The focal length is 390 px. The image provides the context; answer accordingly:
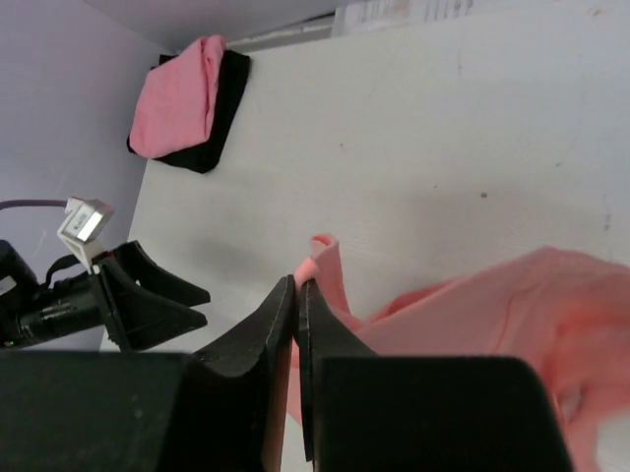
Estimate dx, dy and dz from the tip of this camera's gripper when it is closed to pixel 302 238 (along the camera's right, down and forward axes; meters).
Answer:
(-0.012, -0.022, 0.403)

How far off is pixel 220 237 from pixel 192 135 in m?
0.189

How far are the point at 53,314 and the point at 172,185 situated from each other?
0.412 m

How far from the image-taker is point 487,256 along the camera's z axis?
1.318 ft

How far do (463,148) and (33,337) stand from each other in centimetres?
51.0

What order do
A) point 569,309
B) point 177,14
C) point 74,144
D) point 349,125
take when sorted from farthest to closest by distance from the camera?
point 74,144 > point 177,14 > point 349,125 > point 569,309

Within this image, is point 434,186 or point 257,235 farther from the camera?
point 257,235

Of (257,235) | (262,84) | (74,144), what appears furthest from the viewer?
(74,144)

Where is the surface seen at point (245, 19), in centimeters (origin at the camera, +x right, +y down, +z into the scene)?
(-12.4, -39.7, 68.0)

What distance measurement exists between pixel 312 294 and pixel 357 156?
0.423 metres

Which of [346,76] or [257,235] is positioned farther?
[257,235]

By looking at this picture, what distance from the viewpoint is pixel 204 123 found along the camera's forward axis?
66.4cm

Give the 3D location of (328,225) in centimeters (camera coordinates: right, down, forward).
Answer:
(1.8, -2.2, 52.8)

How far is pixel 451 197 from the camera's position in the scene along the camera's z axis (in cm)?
43.5

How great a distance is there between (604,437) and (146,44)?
994mm

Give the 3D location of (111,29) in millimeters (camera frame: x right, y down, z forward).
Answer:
(-413, -431, 773)

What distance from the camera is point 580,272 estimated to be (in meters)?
0.348

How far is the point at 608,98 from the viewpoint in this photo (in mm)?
362

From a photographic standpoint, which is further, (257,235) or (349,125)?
(257,235)

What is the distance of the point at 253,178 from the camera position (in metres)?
0.632

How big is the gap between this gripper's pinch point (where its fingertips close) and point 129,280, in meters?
0.300

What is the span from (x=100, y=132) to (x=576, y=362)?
2.916 feet

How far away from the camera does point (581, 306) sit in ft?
1.126

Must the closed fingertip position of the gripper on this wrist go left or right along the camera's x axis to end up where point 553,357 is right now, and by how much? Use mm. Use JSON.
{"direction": "right", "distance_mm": 223}

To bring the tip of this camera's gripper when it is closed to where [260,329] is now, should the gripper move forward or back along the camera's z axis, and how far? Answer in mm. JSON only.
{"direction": "back", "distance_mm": 58}

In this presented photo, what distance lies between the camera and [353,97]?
0.539 metres

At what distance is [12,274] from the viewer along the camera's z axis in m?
0.370
